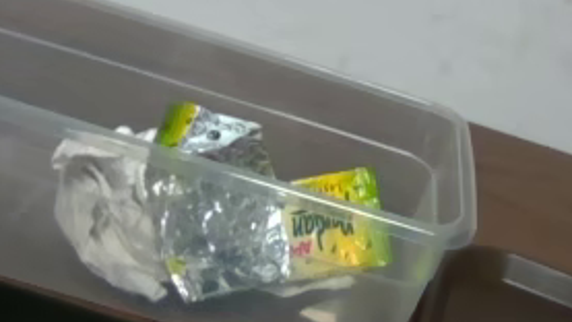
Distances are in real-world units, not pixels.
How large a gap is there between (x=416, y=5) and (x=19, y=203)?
390 millimetres

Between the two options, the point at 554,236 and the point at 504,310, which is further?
the point at 554,236

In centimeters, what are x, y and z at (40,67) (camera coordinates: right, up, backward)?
(-14.2, 5.4, -41.0)

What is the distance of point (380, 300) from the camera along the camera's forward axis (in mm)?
294

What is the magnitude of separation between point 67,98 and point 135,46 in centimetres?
5.8

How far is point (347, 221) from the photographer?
0.889 feet

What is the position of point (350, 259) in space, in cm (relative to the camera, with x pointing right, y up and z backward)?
(2.8, -4.2, -28.2)

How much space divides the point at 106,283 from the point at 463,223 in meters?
0.166

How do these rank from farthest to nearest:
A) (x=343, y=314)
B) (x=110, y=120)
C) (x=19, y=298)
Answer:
(x=110, y=120) > (x=343, y=314) > (x=19, y=298)

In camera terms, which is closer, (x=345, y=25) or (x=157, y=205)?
(x=157, y=205)

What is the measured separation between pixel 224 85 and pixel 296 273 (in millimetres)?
141

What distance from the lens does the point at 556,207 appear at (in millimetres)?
512

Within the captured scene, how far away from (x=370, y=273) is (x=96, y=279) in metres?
0.128

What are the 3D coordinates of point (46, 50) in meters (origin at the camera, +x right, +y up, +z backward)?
(-0.136, 0.063, -0.404)

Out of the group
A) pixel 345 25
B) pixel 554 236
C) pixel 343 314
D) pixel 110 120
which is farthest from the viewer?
pixel 345 25

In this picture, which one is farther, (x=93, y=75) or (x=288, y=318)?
(x=93, y=75)

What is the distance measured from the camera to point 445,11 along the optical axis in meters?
0.578

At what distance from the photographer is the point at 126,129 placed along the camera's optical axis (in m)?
0.412

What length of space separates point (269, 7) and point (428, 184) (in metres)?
0.298

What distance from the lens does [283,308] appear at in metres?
0.307

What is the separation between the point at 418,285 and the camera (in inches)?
11.32

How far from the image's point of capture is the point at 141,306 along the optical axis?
1.053ft

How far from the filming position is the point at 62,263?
0.319m
